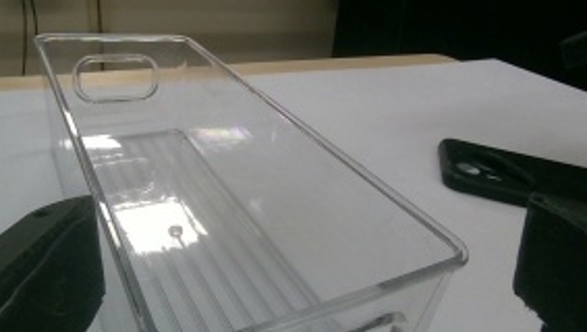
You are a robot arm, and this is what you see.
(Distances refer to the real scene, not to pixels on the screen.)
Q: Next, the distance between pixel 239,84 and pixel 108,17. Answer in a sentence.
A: Pixel 239,84 and pixel 108,17 sit about 1.403 metres from each other.
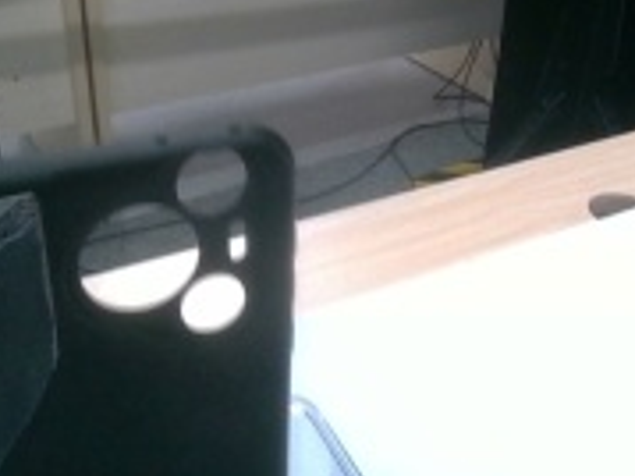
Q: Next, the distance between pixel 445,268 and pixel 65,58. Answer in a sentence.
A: Pixel 445,268 and pixel 65,58 sit about 1.146 metres from each other.
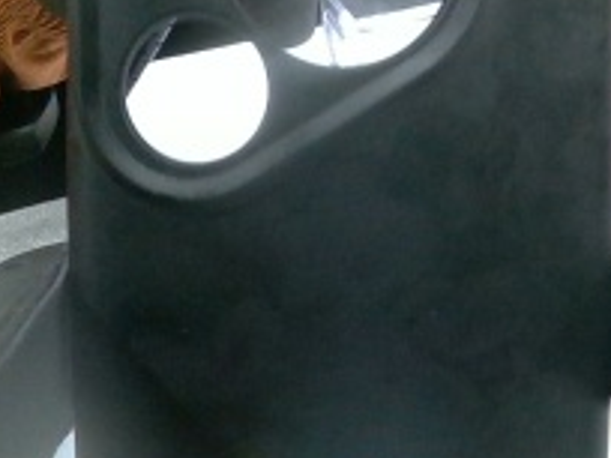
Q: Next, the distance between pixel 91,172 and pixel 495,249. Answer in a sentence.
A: Pixel 91,172 and pixel 495,249 sit about 0.048 metres from each other.
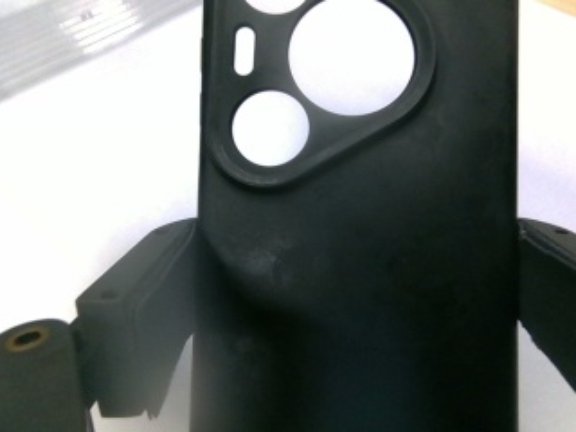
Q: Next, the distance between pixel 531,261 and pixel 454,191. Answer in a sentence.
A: Pixel 531,261 and pixel 454,191 sit about 0.021 metres from each other.
